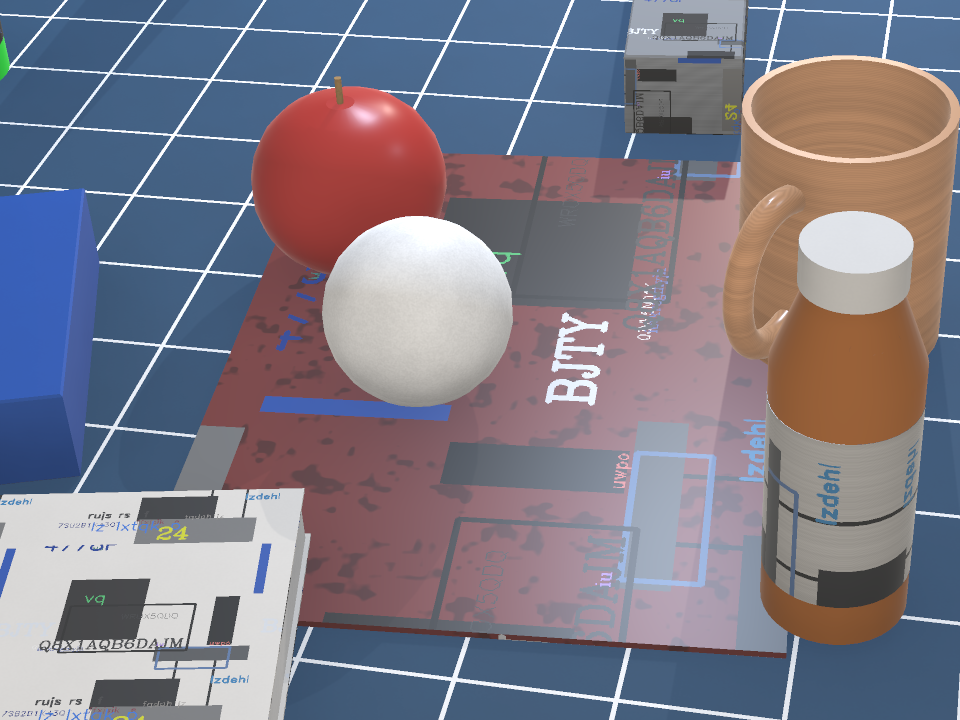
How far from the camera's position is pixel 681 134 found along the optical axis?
2.750ft

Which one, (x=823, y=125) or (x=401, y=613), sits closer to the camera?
(x=401, y=613)

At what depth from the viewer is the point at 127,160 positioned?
84.7 cm

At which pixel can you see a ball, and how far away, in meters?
(417,311), 0.655 meters

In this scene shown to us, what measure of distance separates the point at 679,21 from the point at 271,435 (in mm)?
272

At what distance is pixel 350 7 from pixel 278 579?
0.415m

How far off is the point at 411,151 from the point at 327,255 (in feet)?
0.159

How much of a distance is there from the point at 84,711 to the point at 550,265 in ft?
0.905

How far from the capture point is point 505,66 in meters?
0.893

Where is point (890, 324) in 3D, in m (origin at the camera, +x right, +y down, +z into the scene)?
(0.109, -0.009, 0.538)

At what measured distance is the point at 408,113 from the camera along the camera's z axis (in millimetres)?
741

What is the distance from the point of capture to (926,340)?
69.9 cm

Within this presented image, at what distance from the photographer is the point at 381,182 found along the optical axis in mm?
722

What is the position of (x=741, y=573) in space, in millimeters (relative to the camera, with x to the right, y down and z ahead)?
(80, 66, 622)

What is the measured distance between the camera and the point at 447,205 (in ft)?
2.626

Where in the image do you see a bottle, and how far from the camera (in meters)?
[843, 435], 0.548 meters

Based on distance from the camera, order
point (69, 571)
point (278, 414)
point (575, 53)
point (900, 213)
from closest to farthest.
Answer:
point (69, 571), point (900, 213), point (278, 414), point (575, 53)

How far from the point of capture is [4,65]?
35.88 inches

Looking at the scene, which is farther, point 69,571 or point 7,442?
point 7,442
